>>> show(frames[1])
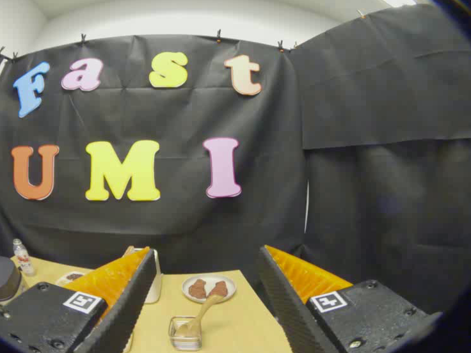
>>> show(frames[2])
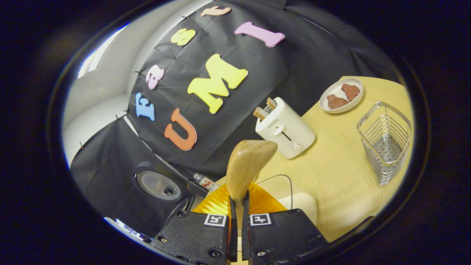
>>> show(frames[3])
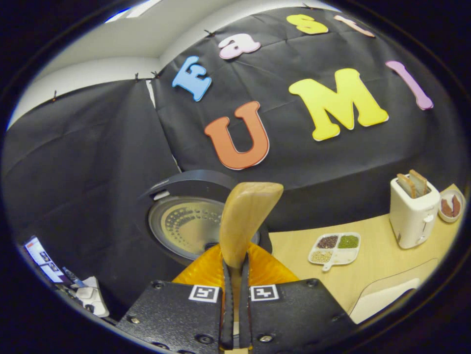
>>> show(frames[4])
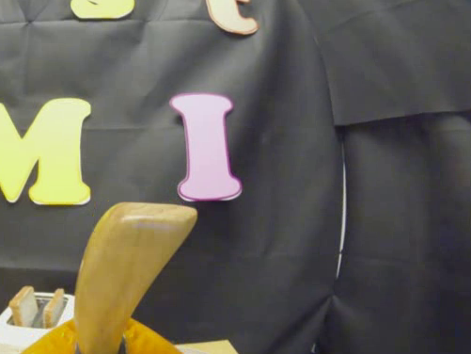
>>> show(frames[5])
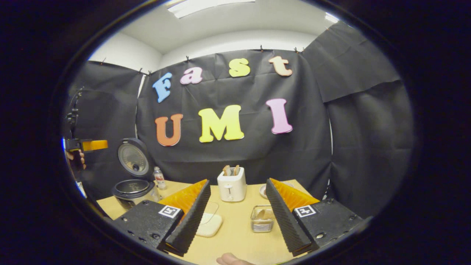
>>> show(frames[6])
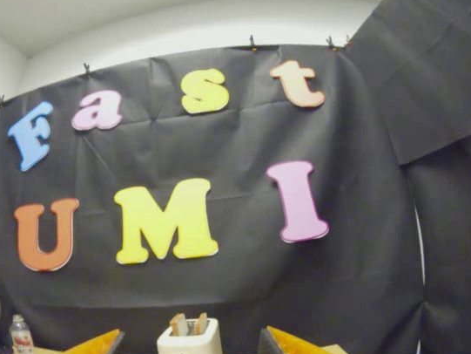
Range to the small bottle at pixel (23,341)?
about 48.5 cm
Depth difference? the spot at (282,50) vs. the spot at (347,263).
about 38.8 cm
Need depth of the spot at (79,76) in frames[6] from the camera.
about 119.5 cm
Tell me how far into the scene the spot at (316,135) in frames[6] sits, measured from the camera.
about 106.1 cm
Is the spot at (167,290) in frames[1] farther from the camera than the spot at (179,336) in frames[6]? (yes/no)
yes
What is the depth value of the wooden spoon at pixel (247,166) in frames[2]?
about 9.1 cm
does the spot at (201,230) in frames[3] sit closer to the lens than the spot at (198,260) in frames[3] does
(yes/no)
no
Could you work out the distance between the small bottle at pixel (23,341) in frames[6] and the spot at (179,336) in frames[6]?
about 48.0 cm
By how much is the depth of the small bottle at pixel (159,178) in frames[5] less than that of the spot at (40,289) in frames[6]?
15.0 cm
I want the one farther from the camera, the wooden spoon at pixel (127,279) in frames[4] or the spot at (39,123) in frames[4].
the spot at (39,123) in frames[4]
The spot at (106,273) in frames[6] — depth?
about 84.1 cm
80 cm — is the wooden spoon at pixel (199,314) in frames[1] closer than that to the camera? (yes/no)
yes
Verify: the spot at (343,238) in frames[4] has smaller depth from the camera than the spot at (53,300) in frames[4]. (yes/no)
no
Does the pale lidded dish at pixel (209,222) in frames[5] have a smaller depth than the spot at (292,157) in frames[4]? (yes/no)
yes
